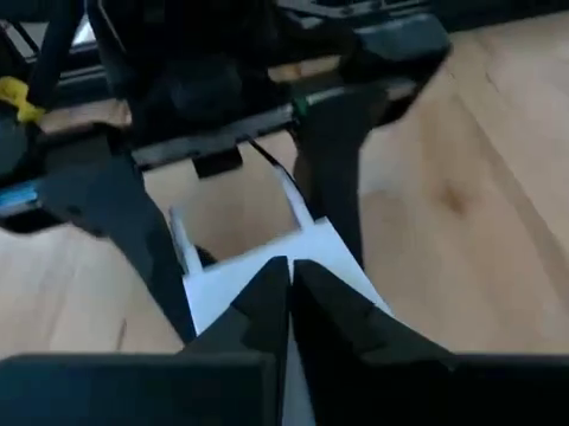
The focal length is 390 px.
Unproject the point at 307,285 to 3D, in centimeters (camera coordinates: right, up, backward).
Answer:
(0.5, -1.6, -8.6)

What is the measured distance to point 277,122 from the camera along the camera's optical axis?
137 mm

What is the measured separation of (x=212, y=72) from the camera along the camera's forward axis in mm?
127

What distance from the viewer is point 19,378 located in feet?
0.103

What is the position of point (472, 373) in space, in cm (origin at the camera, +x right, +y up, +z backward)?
(1.7, -1.5, -3.6)

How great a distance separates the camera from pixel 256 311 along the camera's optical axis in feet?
0.232

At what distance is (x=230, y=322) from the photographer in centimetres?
6.6

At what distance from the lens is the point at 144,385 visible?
0.033 metres

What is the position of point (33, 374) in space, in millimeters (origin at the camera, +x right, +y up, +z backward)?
(-22, -14, -32)

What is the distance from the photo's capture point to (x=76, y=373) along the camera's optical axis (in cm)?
3.2

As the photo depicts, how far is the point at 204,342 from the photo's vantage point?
60 mm

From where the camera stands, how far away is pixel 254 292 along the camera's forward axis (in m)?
0.079

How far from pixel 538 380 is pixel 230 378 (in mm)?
28
